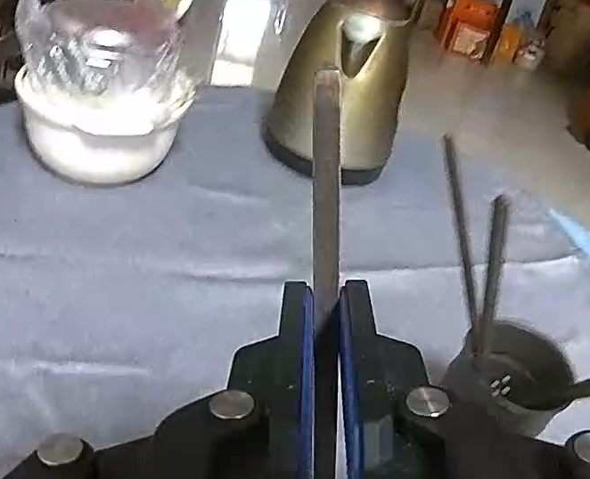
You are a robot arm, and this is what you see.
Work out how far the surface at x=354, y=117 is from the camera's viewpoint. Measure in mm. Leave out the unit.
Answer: 583
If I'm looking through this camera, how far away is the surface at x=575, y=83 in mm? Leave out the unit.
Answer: 4173
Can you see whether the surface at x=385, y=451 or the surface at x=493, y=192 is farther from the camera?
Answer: surface at x=493, y=192
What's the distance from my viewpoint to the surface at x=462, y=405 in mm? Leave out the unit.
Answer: 82
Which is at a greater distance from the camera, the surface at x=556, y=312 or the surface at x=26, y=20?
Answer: surface at x=556, y=312
